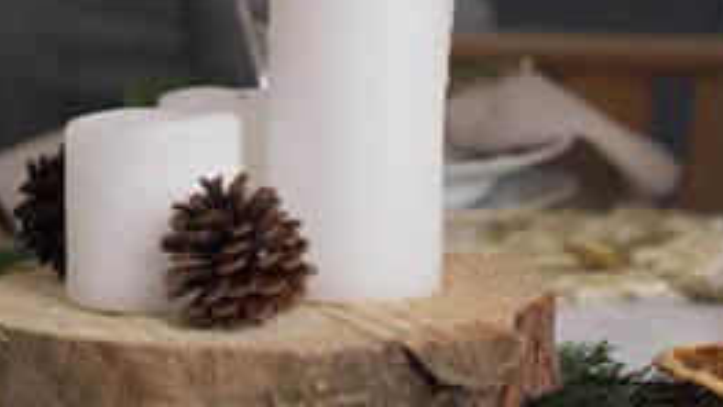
### How far off is the pine cone at pixel (235, 257) from the white plate at pixel (490, 171)? A rough figure will do.
~0.4 meters

### Could you figure out which of the white plate at pixel (490, 171) and the white pillar candle at pixel (361, 78) is farther away?
the white plate

### Estimate depth: the pine cone at pixel (235, 257). A rough figure will do.
~1.2 meters

